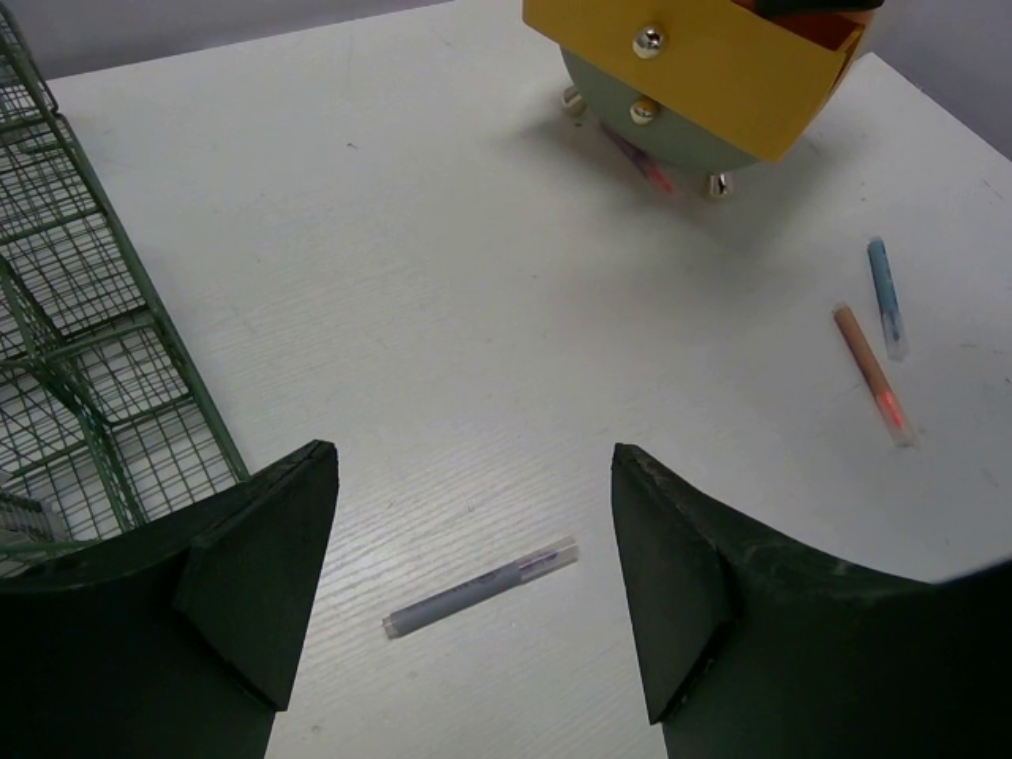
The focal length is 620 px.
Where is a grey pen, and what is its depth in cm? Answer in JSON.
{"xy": [560, 554], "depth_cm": 36.5}
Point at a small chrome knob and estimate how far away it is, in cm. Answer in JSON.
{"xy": [649, 43], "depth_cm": 40.2}
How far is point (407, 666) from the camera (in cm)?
33.4
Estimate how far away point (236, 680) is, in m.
0.094
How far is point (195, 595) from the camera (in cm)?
8.1
